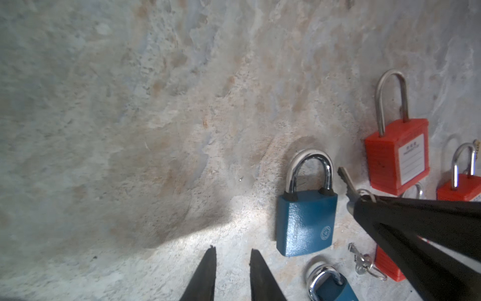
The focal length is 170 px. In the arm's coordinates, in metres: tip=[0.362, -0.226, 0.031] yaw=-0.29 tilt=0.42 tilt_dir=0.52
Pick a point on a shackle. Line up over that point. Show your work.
Shackle: at (398, 72)
Going straight down, the gripper lands at: (220, 233)
Offset right in the image ≈ 0.127 m
Offset up in the image ≈ 0.103 m
Image right, in the arm's axes = (cos(yaw), sin(yaw)) = (cos(-0.29), sin(-0.29)) = (0.958, -0.286)
Image up, in the arm's axes = (-sin(yaw), cos(yaw)) = (0.286, 0.958)
Move = offset right × image right + offset up × image up = 0.127 × (0.958, -0.286) + 0.103 × (0.286, 0.958) = (0.151, 0.062) m
Target = tip + move = (0.362, -0.226) + (0.151, 0.062) = (0.513, -0.164) m
Length of the move = √(0.151² + 0.062²) = 0.163 m
Lined up already (within 0.02 m)? 0.163 ≥ 0.02, so no
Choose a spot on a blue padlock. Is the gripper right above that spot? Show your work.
Blue padlock: at (328, 284)
Going straight down, the gripper lands at: (220, 233)
Offset right in the image ≈ 0.100 m
Offset up in the image ≈ -0.064 m
Image right, in the arm's axes = (cos(yaw), sin(yaw)) = (cos(-0.29), sin(-0.29)) = (0.958, -0.286)
Image up, in the arm's axes = (-sin(yaw), cos(yaw)) = (0.286, 0.958)
Move = offset right × image right + offset up × image up = 0.100 × (0.958, -0.286) + (-0.064) × (0.286, 0.958) = (0.077, -0.090) m
Target = tip + move = (0.362, -0.226) + (0.077, -0.090) = (0.439, -0.316) m
Length of the move = √(0.077² + (-0.090)²) = 0.118 m
Lined up (within 0.02 m)? 0.118 ≥ 0.02, so no
